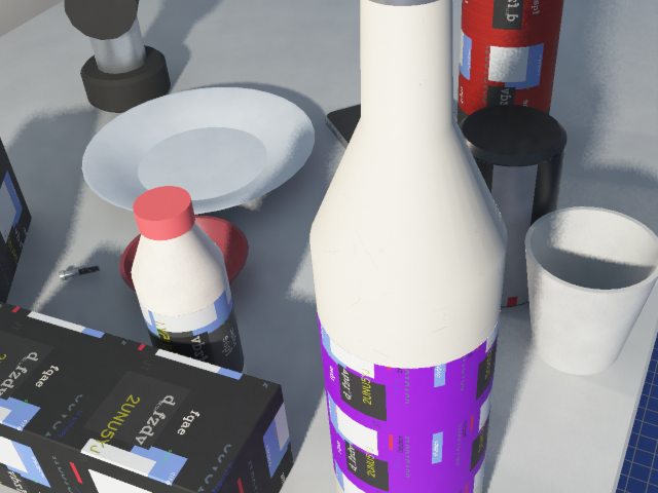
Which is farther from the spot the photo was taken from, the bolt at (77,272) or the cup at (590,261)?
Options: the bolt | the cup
the bolt

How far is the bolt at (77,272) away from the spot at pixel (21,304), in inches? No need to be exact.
2 inches

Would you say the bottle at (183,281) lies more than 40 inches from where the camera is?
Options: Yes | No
No

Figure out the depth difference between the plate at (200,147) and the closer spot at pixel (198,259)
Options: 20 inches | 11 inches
11 inches

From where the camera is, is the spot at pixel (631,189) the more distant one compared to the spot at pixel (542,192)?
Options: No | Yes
Yes

